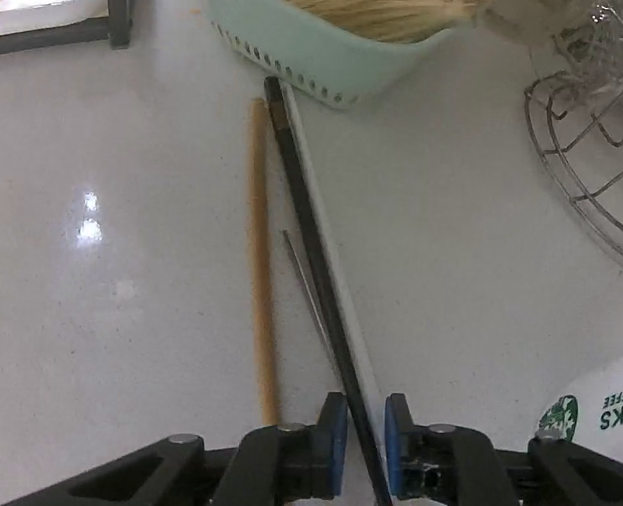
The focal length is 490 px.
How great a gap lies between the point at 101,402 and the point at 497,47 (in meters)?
0.333

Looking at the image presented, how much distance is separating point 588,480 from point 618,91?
246 millimetres

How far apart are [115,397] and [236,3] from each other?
0.573 ft

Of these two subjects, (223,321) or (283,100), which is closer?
(223,321)

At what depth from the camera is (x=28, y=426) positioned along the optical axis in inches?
5.90

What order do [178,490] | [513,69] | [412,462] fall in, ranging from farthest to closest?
[513,69] > [412,462] > [178,490]

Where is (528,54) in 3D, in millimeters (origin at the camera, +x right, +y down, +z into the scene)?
(160, -156, 325)

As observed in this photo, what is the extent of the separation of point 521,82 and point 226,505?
324mm

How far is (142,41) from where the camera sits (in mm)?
251

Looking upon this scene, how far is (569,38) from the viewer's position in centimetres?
24.9

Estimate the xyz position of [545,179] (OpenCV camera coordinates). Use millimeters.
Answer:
(135, -45, 260)

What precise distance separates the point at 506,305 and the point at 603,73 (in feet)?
0.495

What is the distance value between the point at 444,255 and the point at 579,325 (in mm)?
79

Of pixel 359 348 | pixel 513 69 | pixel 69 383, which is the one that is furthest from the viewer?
pixel 513 69

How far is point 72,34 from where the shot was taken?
23.2cm

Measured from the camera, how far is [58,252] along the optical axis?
0.184 meters

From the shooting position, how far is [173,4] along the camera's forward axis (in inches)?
10.73

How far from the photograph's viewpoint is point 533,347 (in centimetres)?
20.4

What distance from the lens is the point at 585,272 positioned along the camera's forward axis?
0.764 ft

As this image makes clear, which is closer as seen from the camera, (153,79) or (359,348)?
(359,348)

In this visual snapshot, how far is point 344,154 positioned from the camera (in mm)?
235

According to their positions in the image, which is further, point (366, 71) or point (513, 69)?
point (513, 69)

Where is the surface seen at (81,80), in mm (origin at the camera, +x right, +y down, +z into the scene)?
(-124, -93, 230)
